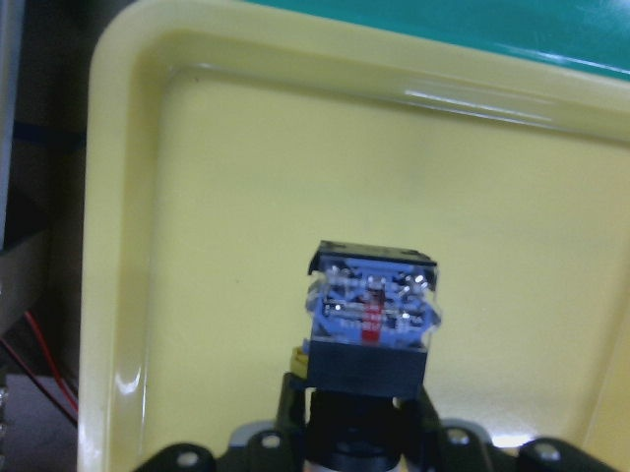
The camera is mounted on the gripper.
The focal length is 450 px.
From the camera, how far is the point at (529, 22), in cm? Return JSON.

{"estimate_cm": 22.9}

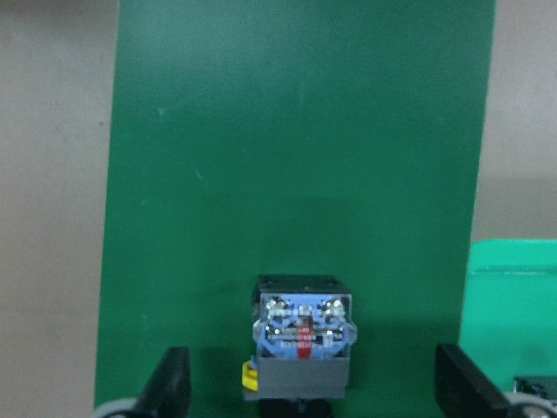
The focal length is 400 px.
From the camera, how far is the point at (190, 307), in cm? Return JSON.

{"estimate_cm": 15.8}

